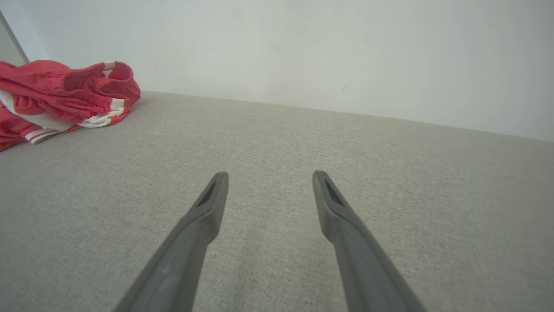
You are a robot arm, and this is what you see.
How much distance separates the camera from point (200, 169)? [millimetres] 228 millimetres.
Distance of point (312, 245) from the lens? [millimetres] 158 millimetres.
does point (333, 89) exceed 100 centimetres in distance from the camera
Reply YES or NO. NO.
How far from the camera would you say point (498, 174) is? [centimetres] 21.6 centimetres.
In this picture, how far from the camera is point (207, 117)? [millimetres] 336 millimetres.
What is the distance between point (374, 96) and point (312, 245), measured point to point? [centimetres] 43.2 centimetres.
